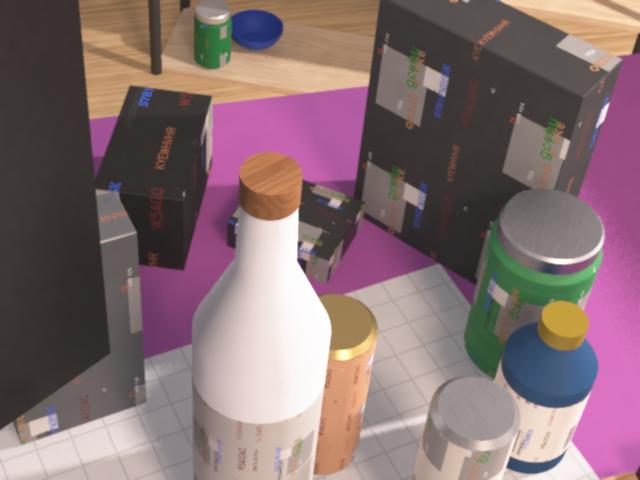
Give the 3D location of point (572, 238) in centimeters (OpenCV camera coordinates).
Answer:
(16.8, -0.1, 76.2)

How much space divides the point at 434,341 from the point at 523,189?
5.37 inches

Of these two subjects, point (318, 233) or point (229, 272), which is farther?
point (318, 233)

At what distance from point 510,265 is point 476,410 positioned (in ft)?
0.452

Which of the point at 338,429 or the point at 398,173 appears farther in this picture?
the point at 398,173

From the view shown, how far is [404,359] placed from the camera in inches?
33.63

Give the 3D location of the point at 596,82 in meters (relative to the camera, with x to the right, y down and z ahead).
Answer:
(0.183, -0.104, 0.755)

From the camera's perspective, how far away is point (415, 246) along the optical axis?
0.932 m

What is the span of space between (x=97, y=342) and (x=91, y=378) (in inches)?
3.35

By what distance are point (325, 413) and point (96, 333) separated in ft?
0.503

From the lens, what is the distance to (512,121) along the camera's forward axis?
79.3cm

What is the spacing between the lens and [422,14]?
31.27 inches

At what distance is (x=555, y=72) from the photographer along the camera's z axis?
2.491 feet

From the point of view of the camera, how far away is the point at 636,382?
2.809 ft

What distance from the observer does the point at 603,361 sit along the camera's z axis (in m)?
0.868

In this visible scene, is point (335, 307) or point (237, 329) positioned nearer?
point (237, 329)

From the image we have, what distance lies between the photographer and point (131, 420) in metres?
0.798
